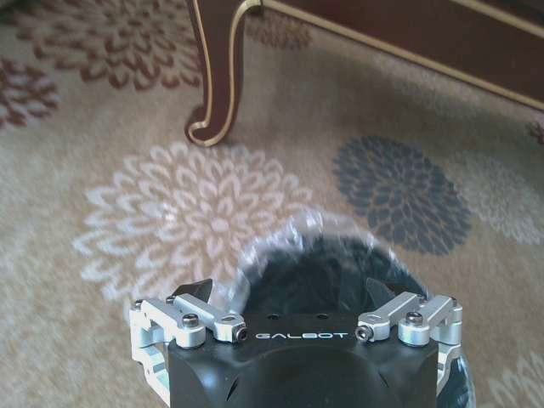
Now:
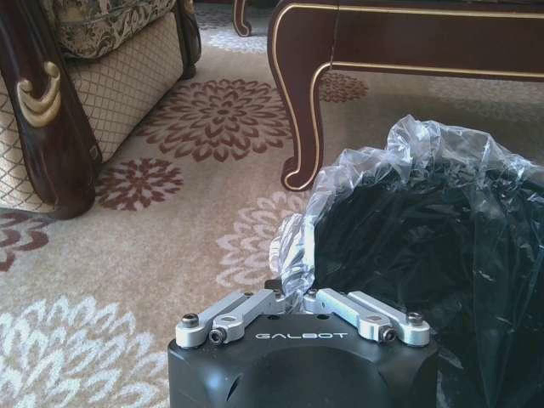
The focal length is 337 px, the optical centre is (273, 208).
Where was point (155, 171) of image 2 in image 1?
[19, 81]
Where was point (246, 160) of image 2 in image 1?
[150, 94]
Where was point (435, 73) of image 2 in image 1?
[378, 49]
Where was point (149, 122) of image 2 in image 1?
[26, 9]
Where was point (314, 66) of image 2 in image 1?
[240, 1]
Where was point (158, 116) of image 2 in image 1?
[42, 3]
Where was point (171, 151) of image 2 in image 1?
[50, 59]
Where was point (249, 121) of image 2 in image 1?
[165, 44]
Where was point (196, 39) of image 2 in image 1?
out of view
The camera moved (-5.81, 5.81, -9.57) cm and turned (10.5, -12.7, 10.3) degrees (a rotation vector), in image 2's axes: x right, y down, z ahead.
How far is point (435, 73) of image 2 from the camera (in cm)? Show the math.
Match in image 1: (378, 49)
Lens distortion: small
With the camera's turn undone = (378, 49) rotated by (-10.5, 12.7, -10.3) degrees = (429, 86)
Disparity in y = 86 − 73 = 13 px
Pixels from centre = 86 − 208 = -122 px
Depth = (focal length × move down − pixels from centre × move ahead) ÷ disparity = (337 × 5.81 − (-122) × (-9.57)) ÷ 13 = (1957.97 − 1167.54) ÷ 13 = 790.43 ÷ 13 = 60.8 cm
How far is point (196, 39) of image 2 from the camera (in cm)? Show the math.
Match in image 1: out of view, so can't triangulate
Depth by eye ≈ 130.5 cm
